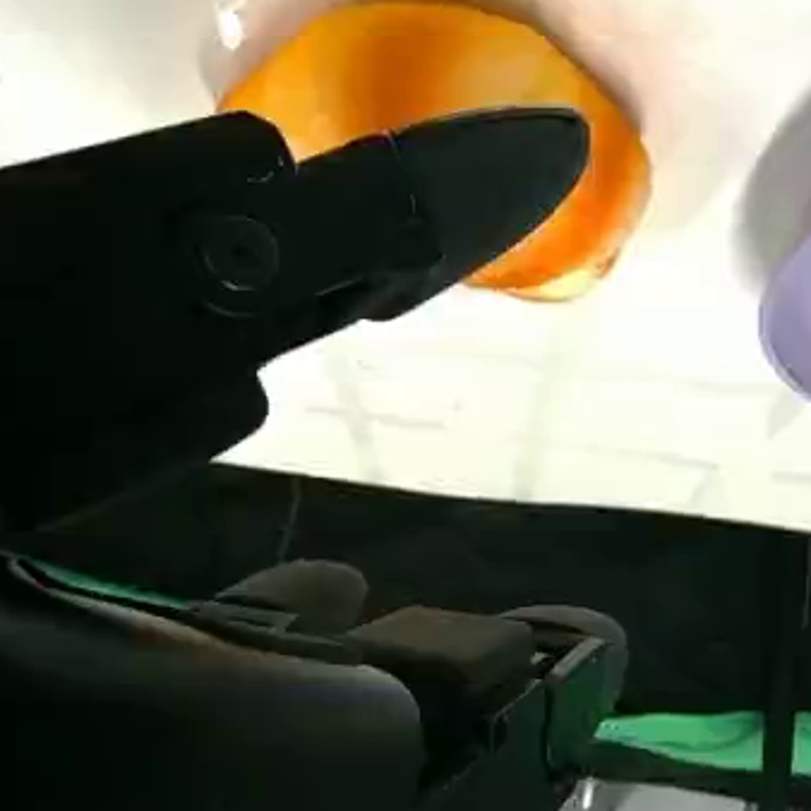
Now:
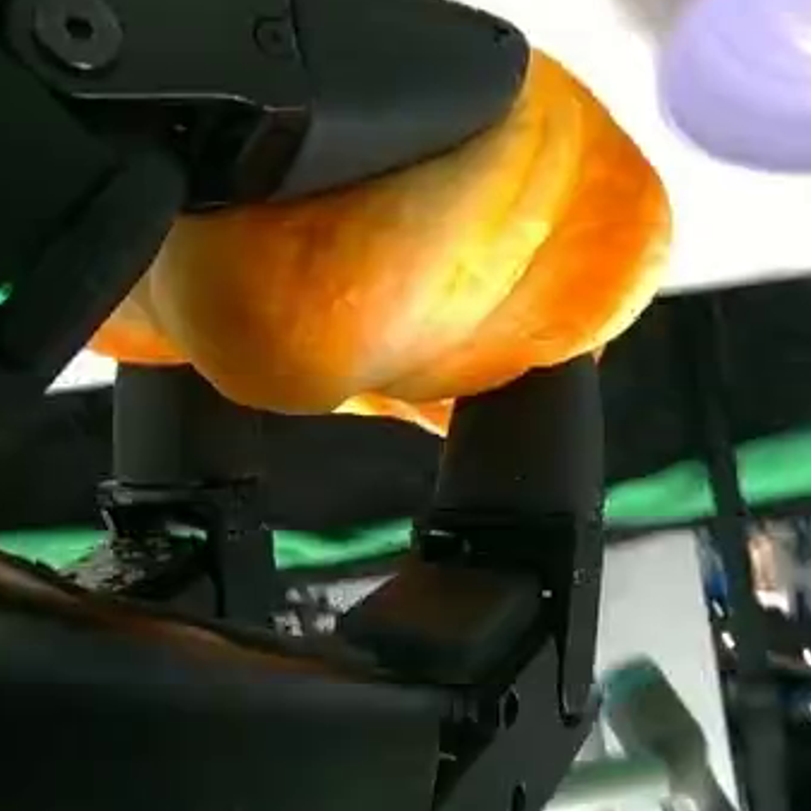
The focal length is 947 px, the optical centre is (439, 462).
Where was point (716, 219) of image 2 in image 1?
[808, 464]
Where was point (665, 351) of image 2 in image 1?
[750, 596]
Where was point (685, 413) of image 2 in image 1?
[754, 663]
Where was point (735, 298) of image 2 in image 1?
out of view
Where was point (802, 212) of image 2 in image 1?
out of view
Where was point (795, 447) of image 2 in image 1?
out of view
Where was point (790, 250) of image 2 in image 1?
out of view
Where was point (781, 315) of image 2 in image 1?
out of view
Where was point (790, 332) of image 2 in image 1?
out of view
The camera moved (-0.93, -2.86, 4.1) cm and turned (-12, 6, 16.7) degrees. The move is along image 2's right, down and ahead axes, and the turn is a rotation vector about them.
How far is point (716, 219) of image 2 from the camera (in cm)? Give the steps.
In image 1: (808, 464)
Lens distortion: small
Without the rotation = (808, 464) rotated by (12, -6, -16.7) degrees = (665, 176)
Parallax in x = 665 - 716 = -51 px
Pixels from centre = 665 - 439 = 226 px
Depth = (focal length * move right - pixels from centre * move ahead) / parallax = (947 * (-0.93) - 226 * 4.1) / (-51) = (-880.71 - 926.6) / (-51) = -1807.31 / (-51) = 35.4 cm
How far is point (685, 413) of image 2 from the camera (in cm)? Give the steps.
In image 1: (754, 663)
Lens distortion: small
Without the rotation = (754, 663) rotated by (12, -6, -16.7) degrees = (659, 381)
Parallax in y = 381 - 413 = -32 px
Pixels from centre = 381 - 462 = -81 px
Depth = (focal length * move down - pixels from centre * move ahead) / parallax = (947 * (-2.86) - (-81) * 4.1) / (-32) = (-2708.42 - (-332.1)) / (-32) = -2376.32 / (-32) = 74.3 cm
